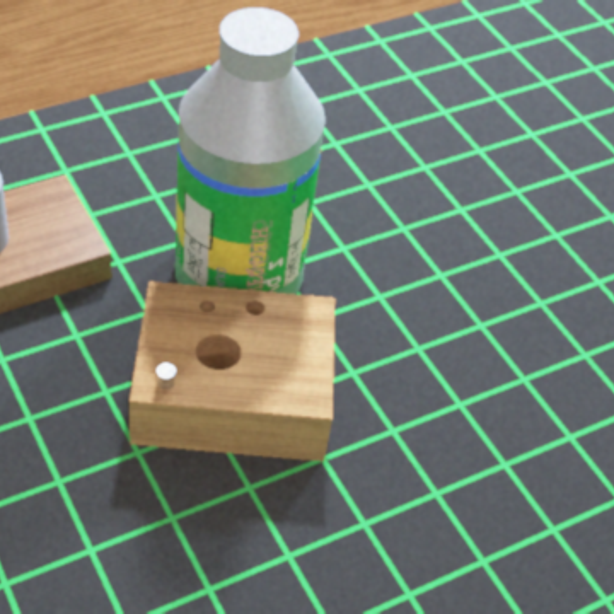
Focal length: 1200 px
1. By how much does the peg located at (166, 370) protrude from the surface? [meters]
0.008
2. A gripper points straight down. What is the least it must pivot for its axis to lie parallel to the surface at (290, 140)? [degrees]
33
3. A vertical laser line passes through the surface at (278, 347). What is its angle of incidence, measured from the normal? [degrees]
0
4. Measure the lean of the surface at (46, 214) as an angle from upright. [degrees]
90
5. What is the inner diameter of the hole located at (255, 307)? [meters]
0.009
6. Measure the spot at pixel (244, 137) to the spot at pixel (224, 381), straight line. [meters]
0.098
